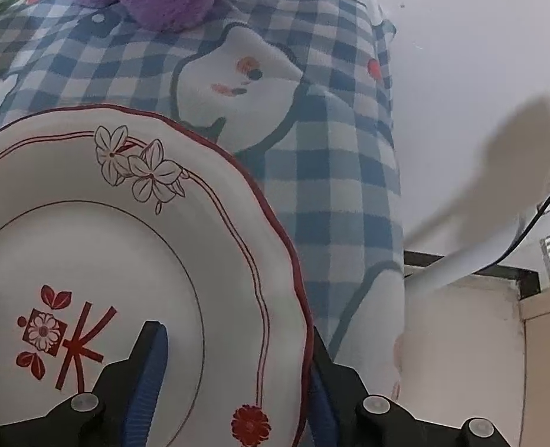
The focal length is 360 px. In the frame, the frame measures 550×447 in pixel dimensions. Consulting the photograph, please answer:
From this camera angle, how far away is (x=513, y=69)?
0.33 metres

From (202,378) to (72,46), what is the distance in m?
0.20

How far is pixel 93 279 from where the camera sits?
12.4 cm

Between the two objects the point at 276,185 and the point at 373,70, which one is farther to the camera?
the point at 373,70

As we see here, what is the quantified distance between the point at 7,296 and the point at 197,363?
0.279 ft

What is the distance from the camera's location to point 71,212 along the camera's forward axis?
129 millimetres

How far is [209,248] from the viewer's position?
0.12m

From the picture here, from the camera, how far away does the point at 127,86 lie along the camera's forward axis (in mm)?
175

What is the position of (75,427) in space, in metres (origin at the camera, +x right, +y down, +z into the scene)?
(-0.040, 0.042, 0.058)

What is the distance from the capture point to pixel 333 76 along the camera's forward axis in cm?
19.4

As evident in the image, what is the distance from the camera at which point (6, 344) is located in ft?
0.36

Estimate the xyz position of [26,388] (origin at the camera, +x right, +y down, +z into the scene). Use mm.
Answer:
(-95, 64, 106)

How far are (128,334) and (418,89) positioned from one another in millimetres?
410

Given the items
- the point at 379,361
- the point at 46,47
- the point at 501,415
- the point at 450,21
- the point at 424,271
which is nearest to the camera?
the point at 379,361

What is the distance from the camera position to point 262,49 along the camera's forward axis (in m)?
0.19

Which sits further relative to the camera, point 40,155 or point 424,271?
point 424,271

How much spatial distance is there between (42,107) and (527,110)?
523mm

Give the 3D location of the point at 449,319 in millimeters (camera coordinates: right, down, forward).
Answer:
(504, 261, 924)

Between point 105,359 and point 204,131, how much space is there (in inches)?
4.35

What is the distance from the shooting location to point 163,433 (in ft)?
0.35

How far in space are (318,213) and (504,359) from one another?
109.8 centimetres

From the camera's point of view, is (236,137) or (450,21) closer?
(236,137)

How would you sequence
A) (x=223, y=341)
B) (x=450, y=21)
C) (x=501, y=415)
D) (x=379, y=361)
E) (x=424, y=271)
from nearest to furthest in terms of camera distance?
(x=223, y=341) < (x=379, y=361) < (x=450, y=21) < (x=424, y=271) < (x=501, y=415)
